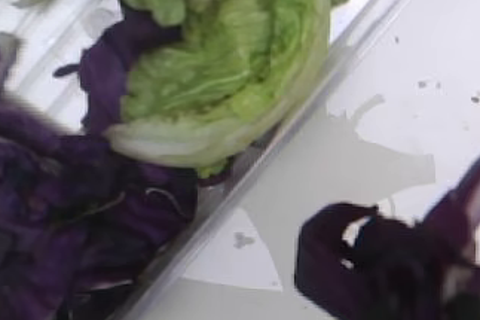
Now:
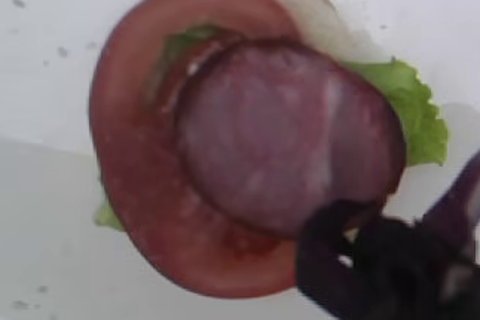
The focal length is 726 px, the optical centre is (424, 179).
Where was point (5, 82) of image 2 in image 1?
out of view
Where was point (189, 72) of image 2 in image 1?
out of view
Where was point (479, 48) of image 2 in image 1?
out of view
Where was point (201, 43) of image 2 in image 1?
out of view
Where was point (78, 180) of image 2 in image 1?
out of view
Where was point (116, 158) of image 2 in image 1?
out of view
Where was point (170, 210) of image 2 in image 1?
out of view
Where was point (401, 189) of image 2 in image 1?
out of view
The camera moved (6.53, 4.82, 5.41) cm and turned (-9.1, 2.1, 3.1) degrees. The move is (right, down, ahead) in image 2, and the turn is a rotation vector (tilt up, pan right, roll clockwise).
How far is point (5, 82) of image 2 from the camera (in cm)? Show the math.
In image 1: out of view, so can't triangulate
Depth by eye: about 21.1 cm
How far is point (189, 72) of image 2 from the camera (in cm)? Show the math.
In image 1: out of view, so can't triangulate
Depth by eye: about 19.5 cm
